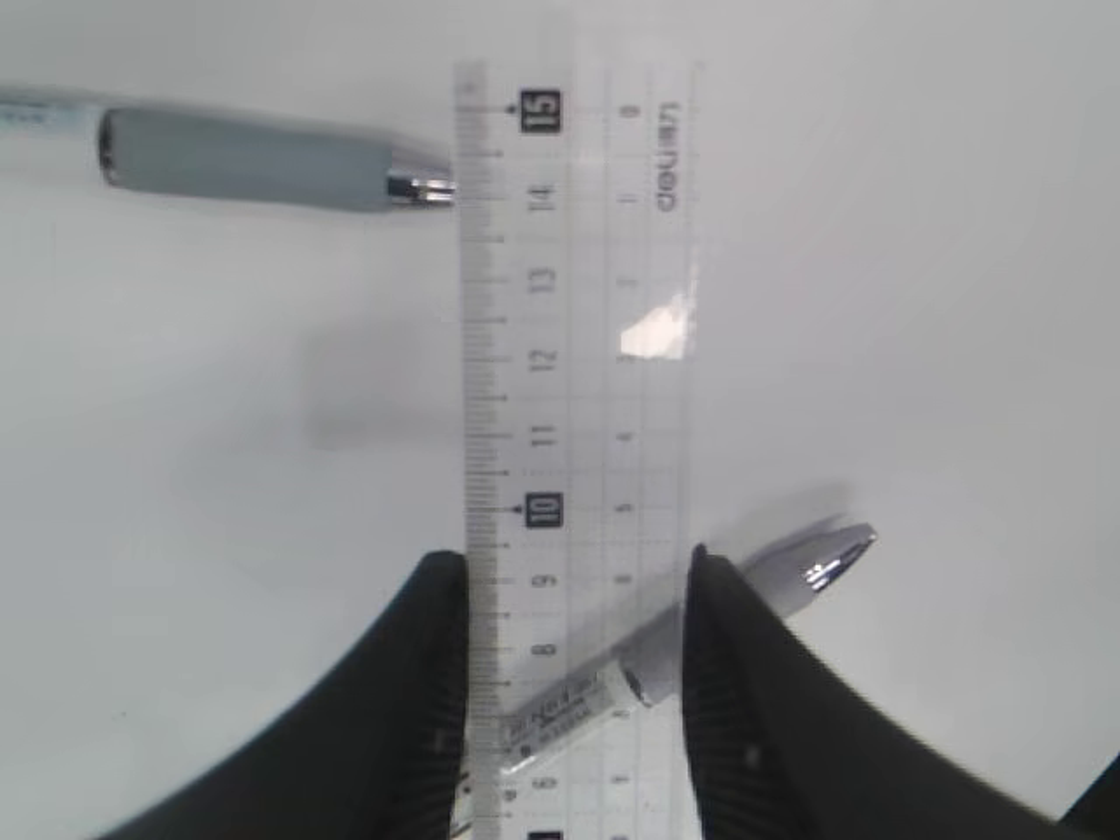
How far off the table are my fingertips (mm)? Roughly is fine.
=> approximately 44 millimeters
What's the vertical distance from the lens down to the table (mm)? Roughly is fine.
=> approximately 144 millimeters
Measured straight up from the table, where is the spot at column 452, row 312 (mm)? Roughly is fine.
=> approximately 0 millimeters
